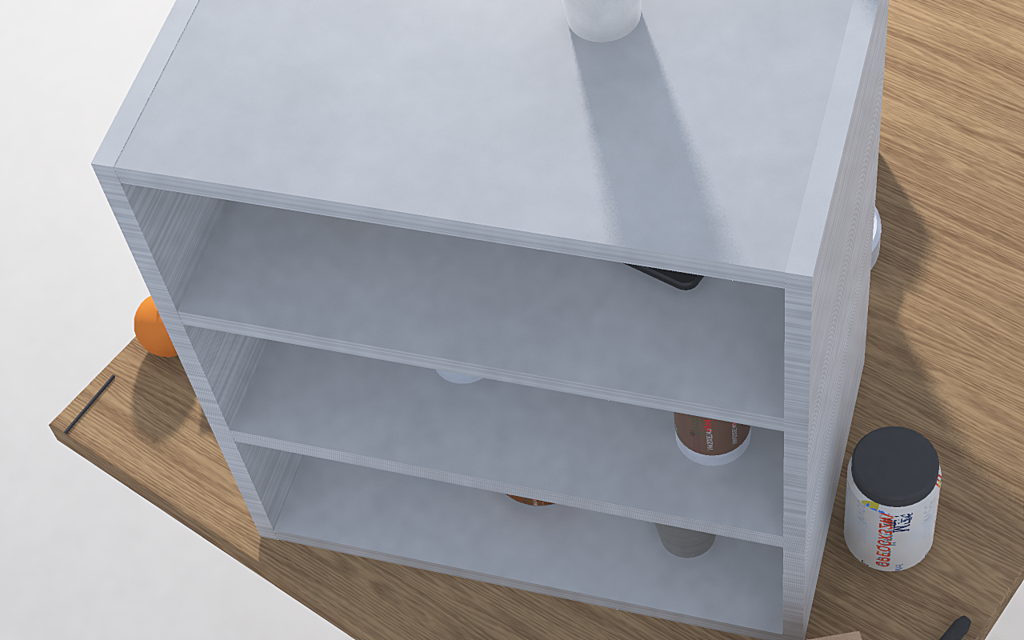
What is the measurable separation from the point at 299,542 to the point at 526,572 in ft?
0.666

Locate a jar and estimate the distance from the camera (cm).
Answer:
(892, 498), 144.9 cm

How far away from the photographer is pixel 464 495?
1612 millimetres

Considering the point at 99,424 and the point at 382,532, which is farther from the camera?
the point at 99,424

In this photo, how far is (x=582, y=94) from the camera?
121.4 cm

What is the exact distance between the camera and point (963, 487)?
1581 millimetres

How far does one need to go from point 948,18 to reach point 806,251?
85.5cm

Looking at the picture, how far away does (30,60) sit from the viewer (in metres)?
3.092

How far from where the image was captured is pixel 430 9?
1274mm

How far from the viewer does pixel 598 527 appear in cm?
158.0

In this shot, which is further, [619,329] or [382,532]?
[382,532]

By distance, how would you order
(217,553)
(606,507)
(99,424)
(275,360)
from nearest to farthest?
1. (606,507)
2. (275,360)
3. (99,424)
4. (217,553)

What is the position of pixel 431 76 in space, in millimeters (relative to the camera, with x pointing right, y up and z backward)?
(-53, 160, -1238)

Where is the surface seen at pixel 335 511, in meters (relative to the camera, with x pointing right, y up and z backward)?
(-0.152, -0.165, -1.618)

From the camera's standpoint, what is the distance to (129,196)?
1251 millimetres

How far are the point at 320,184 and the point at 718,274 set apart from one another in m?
0.260

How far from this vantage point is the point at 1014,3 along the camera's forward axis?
1.892m

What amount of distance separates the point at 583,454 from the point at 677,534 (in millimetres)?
131
